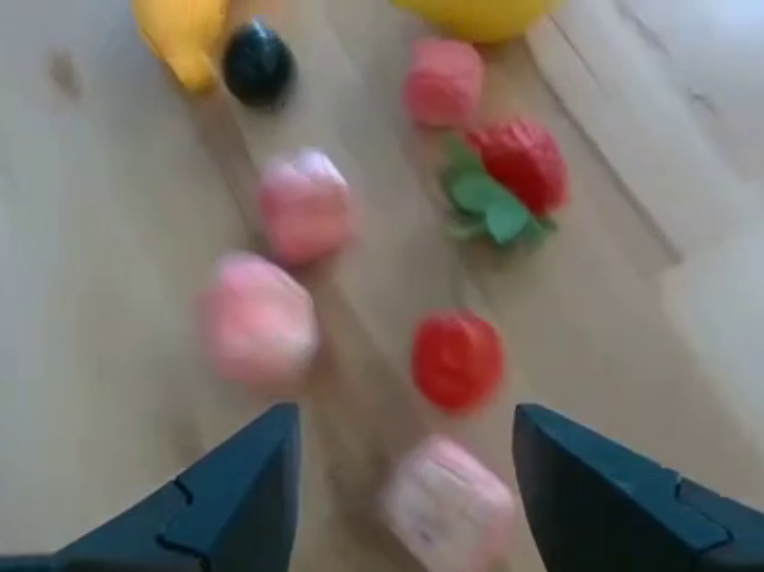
**how far do the fingers have to go forward to get to the small red fruit at <512, 143>**
approximately 66 mm

**What's the lateral misalignment of the red cherry at <456, 359> relative to the jaws?**
right 11 mm

**What's the planar correction from the current tool axis to the small red fruit at <512, 143>?**
right 27 mm, up 46 mm

**Tool tip moves 20 mm along its heading. Still short of the red cherry at <456, 359> afterwards? (yes/no)**
yes

